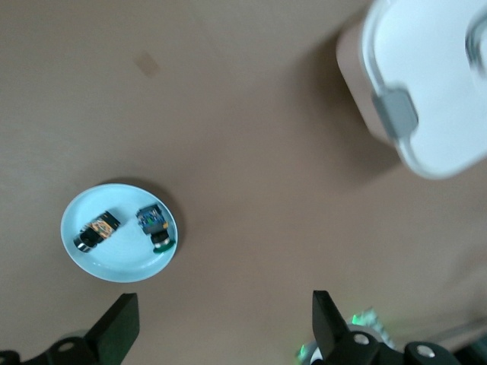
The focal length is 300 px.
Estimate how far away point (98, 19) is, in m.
0.402
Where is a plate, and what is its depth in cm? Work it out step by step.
Pixel: (124, 258)
Opposite edges: (61, 233), (176, 233)
Span in the image = 176 − 61 = 115 px
Physical span ≈ 19.0 cm
Depth = focal length × physical span / span in the image = 300 × 19.0 / 115 = 49.6 cm
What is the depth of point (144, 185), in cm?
49.1
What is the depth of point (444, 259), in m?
0.622
